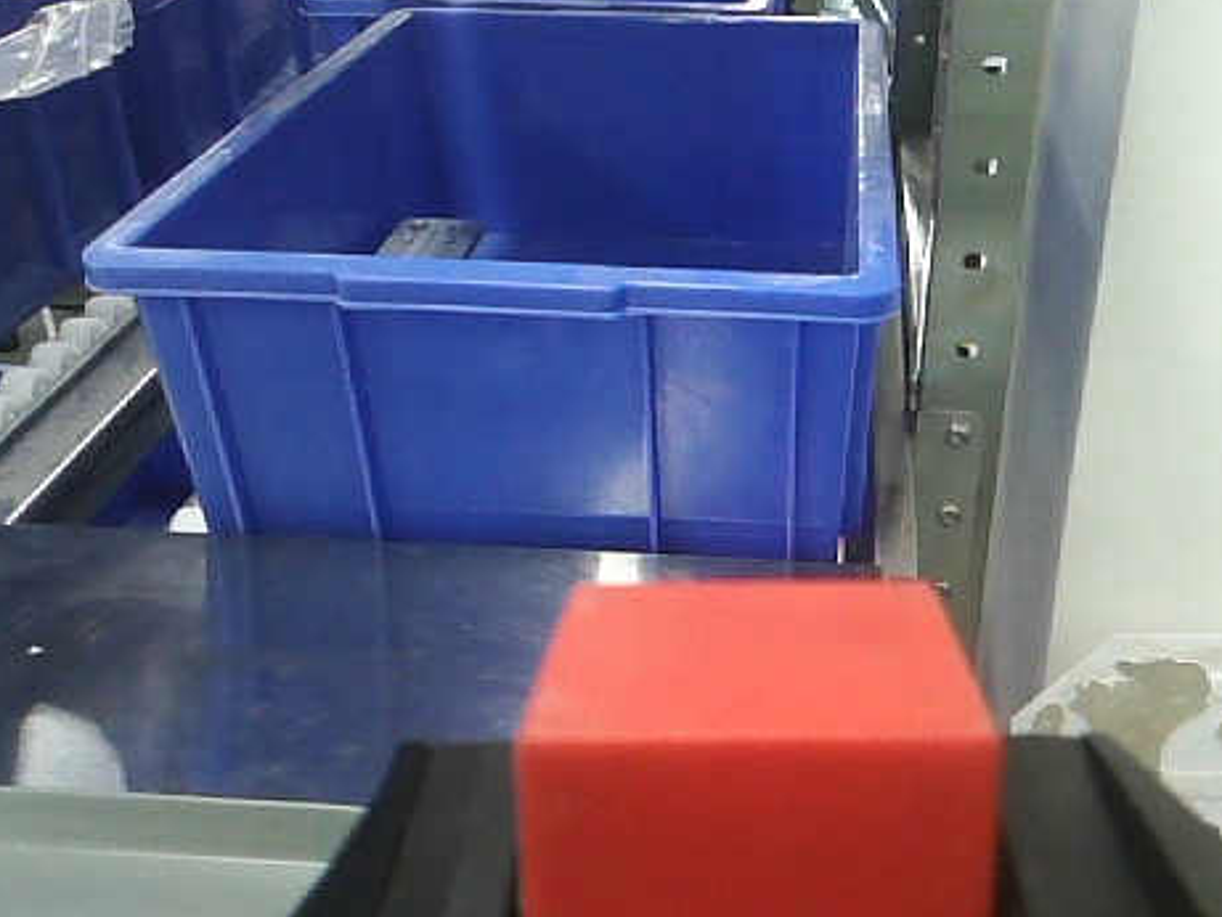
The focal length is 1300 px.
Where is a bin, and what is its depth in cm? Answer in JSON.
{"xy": [518, 359], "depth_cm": 55.8}
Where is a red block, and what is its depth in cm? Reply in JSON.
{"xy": [759, 796], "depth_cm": 8.8}
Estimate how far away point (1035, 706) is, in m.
0.85
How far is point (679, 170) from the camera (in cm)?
92.7
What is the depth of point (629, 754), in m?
0.08
